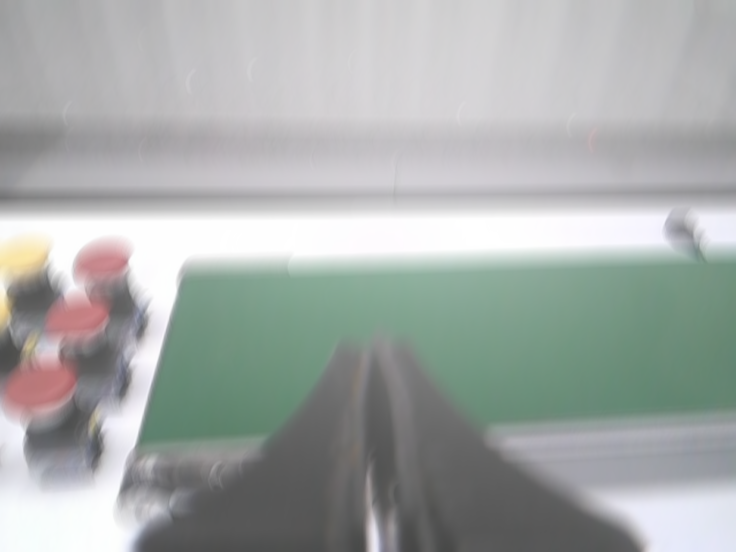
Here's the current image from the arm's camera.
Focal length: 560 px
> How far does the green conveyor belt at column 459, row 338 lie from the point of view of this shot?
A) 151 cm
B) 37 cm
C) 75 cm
B) 37 cm
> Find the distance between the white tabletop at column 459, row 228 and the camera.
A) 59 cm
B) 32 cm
A) 59 cm
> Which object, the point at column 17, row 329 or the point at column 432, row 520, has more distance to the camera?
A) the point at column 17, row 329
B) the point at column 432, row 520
A) the point at column 17, row 329
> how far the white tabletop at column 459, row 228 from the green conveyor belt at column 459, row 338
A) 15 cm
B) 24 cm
B) 24 cm
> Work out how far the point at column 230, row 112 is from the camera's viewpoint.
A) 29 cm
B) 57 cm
B) 57 cm
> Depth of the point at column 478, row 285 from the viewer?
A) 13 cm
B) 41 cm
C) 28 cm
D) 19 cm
B) 41 cm
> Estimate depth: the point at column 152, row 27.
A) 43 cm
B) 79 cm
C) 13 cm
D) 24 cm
B) 79 cm
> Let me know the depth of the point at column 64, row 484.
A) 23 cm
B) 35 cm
B) 35 cm
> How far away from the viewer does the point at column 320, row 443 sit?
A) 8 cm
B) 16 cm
A) 8 cm
